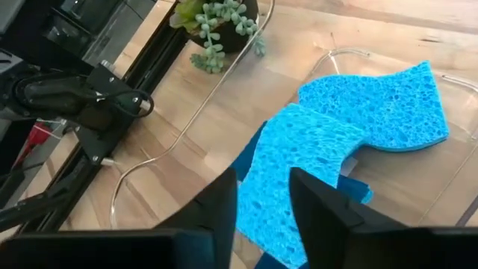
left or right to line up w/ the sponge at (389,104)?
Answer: right
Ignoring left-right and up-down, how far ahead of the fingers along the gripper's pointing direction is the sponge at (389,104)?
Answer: about 3.4 inches
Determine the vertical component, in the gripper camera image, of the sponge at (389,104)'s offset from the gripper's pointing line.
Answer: 0.5 inches up
